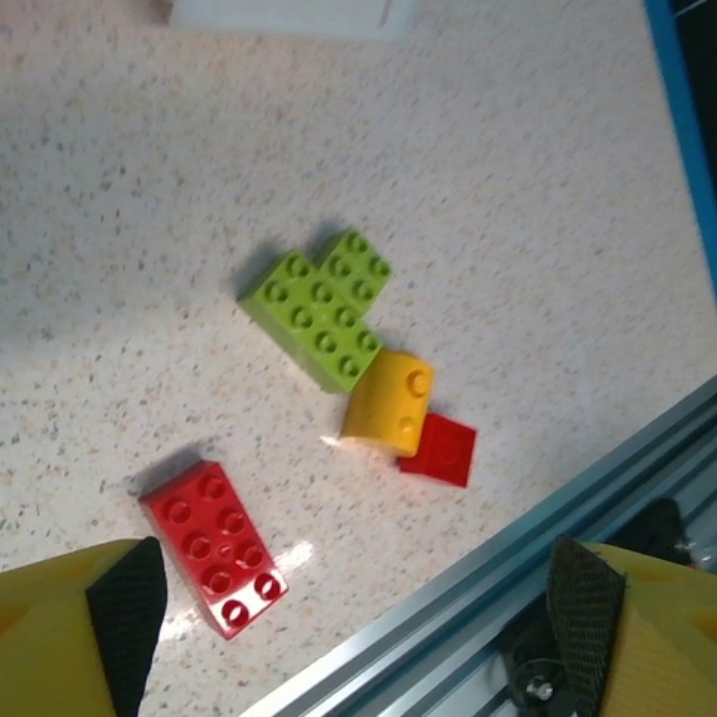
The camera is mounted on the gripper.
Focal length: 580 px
Input: Check whether the end effector's approach axis comes within 0.04 m of the yellow-orange lego @ (387, 410). Reply YES or NO.
Output: NO
Input: If the hand keeps moving straight where it points, how far until the fingertips are level with the red lego @ (197, 514)?
Output: Approx. 0.104 m
Input: Along the tool's pointing axis, how far past the tip is the yellow-orange lego @ (387, 410)?
Output: Approx. 0.163 m
Input: If the gripper were to line up with the red lego @ (197, 514), would it shift left or right?
Output: Left
